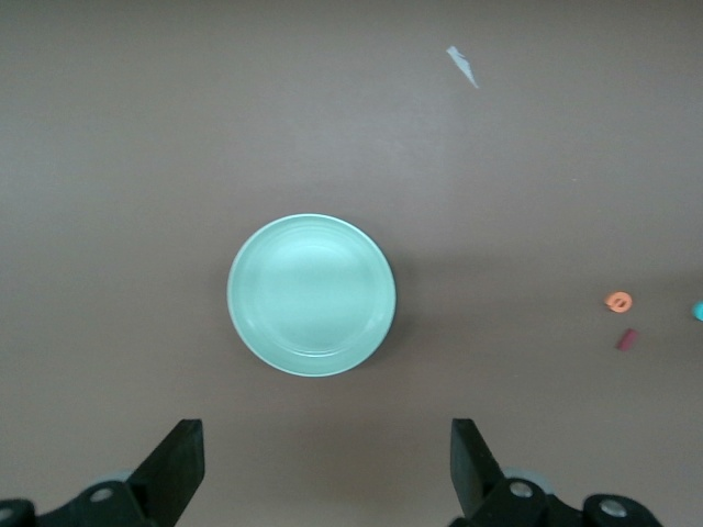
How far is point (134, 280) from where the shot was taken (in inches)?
21.00

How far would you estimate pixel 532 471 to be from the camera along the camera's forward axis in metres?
0.556

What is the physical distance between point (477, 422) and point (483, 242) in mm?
233

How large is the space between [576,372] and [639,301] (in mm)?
115

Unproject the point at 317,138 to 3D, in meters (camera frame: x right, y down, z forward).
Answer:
(-0.043, -0.151, 0.495)

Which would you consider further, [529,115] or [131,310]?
[131,310]

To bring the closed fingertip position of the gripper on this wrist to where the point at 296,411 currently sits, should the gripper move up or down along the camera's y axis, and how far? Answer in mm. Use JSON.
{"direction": "down", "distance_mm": 124}

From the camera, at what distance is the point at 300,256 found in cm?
51.5

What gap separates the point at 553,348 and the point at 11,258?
69.1 centimetres

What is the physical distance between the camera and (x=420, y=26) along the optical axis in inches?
18.50

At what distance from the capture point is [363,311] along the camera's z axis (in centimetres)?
52.0

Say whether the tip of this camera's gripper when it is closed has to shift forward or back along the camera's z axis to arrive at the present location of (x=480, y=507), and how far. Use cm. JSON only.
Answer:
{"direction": "back", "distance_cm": 6.5}

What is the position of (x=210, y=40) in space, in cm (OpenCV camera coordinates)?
(-16.5, -26.0, 48.1)

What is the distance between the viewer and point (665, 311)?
513 millimetres

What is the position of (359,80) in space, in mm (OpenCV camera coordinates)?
(5, -214, 482)

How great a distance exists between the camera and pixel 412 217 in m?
0.507

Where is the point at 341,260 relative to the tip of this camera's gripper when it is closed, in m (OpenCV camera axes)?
(-0.006, -0.071, 0.349)

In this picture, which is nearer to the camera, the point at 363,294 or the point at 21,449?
the point at 363,294

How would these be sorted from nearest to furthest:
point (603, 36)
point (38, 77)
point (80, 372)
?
point (603, 36), point (38, 77), point (80, 372)

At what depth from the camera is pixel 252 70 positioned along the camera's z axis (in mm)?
485

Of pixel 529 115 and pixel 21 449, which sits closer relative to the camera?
pixel 529 115

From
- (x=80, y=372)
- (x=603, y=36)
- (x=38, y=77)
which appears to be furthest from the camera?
(x=80, y=372)

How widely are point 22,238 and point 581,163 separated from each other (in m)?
0.686

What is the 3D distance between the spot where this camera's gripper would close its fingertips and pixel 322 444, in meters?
0.433

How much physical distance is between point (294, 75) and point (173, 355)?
1.241 ft

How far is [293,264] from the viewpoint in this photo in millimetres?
517

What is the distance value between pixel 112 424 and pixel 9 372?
0.151 meters
